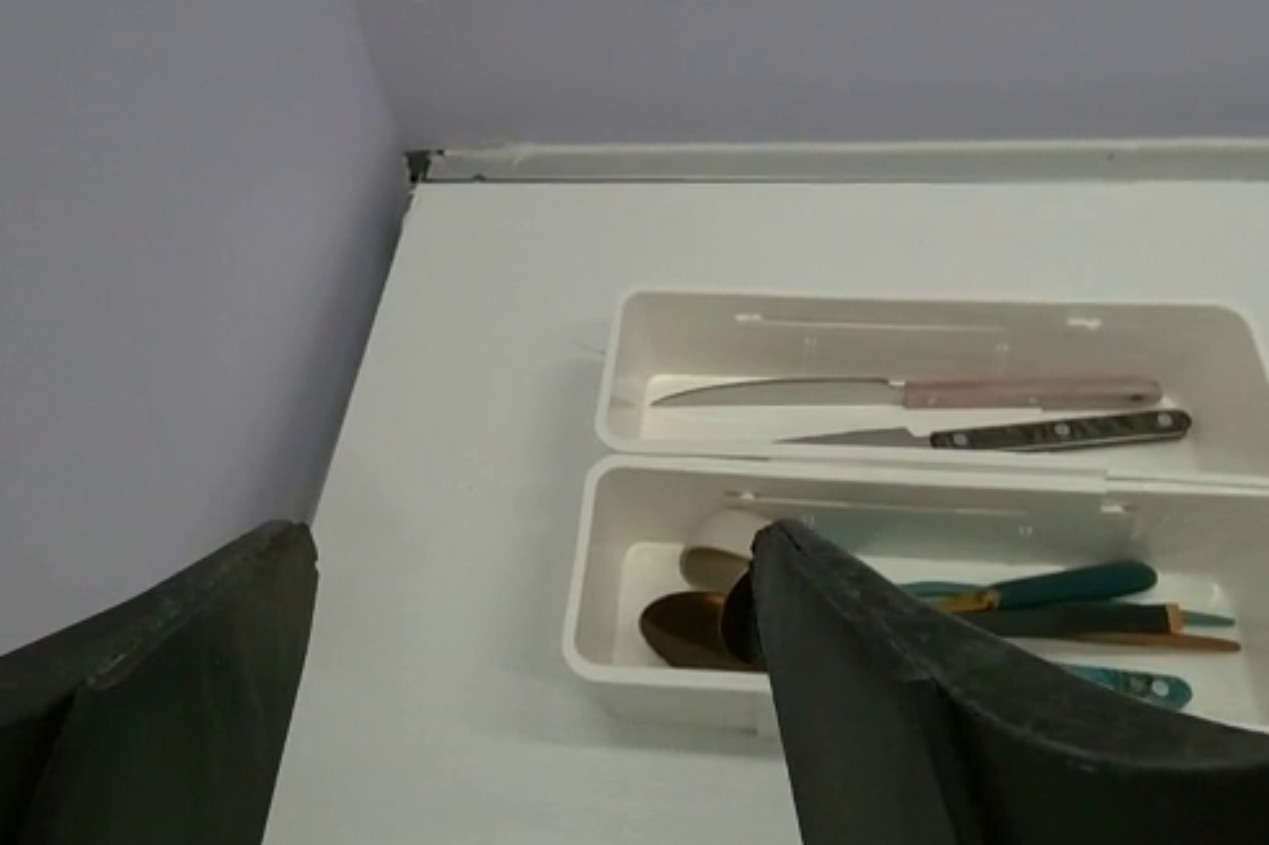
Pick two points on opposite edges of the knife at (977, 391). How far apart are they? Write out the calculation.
Real span: about 22.3 cm
Endpoints: (678, 391), (1161, 391)
Apparent span = 1161 - 678 = 483 px
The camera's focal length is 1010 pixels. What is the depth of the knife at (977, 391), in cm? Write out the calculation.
Depth = focal length * real span / apparent span = 1010 * 22.3 / 483 = 46.6 cm
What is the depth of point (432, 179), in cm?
65.8
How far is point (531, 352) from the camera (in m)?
0.539
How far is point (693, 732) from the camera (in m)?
0.406
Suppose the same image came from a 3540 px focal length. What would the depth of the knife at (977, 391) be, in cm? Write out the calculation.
Depth = focal length * real span / apparent span = 3540 * 22.3 / 483 = 163.4 cm
